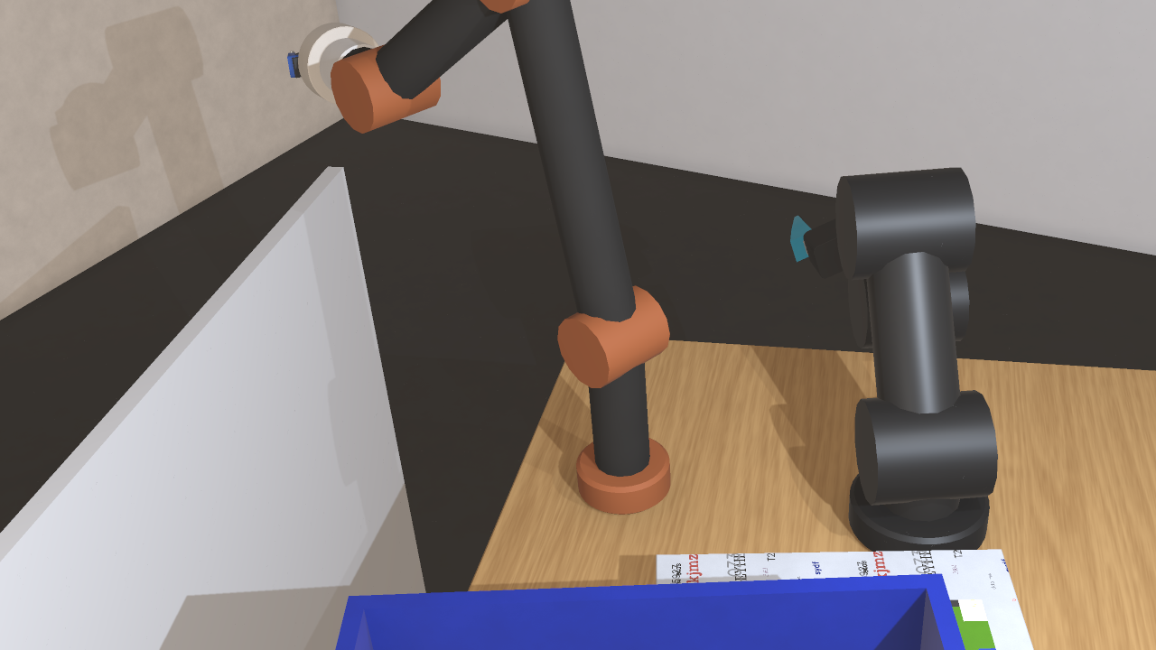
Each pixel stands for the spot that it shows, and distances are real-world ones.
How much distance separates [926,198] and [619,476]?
393 mm

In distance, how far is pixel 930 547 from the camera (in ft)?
3.72

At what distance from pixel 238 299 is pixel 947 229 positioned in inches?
26.99

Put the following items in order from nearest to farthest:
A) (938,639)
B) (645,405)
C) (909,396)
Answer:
(938,639), (909,396), (645,405)

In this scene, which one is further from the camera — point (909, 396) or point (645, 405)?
point (645, 405)

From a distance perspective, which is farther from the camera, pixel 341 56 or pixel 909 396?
pixel 341 56

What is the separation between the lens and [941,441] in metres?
1.11

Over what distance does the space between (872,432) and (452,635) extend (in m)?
0.44

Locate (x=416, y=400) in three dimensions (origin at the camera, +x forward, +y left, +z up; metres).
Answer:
(2.793, 0.356, -0.167)

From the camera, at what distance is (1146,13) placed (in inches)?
110.40

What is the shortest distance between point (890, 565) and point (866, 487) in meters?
0.10

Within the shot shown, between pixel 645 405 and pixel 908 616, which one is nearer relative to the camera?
pixel 908 616

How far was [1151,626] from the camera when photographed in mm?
1073

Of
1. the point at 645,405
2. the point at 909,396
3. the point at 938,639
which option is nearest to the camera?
the point at 938,639

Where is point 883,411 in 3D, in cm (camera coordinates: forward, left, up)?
(112.6, -27.3, -7.7)

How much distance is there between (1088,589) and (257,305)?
843 mm

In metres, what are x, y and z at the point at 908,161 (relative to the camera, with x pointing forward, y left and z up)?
(3.283, -0.860, 0.426)

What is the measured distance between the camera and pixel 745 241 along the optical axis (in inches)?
129.26

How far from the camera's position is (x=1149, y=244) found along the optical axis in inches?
120.60

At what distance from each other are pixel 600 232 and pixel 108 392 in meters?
2.12

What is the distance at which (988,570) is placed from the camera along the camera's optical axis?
1.06 m

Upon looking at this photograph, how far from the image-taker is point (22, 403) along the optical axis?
9.519 feet

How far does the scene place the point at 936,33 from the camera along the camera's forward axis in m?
3.08
